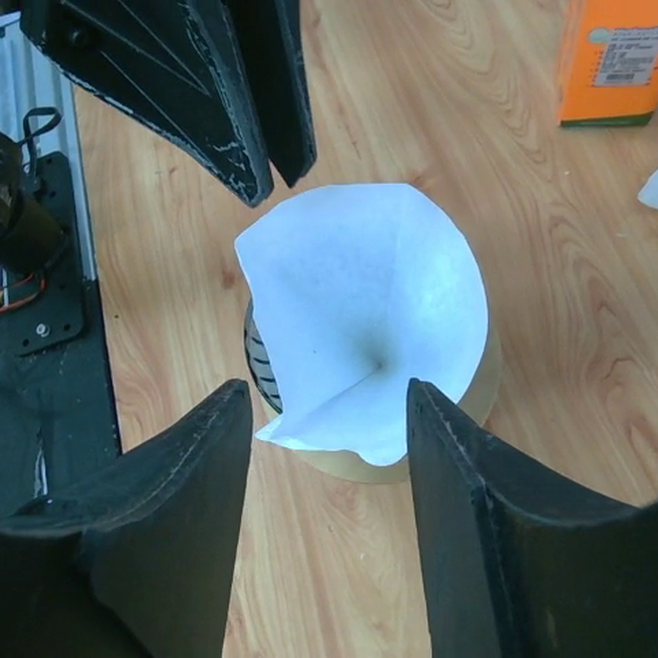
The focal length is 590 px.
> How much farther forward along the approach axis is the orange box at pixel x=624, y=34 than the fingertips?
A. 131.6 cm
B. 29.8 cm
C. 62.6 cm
B
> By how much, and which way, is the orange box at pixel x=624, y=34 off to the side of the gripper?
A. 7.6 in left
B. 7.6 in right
B
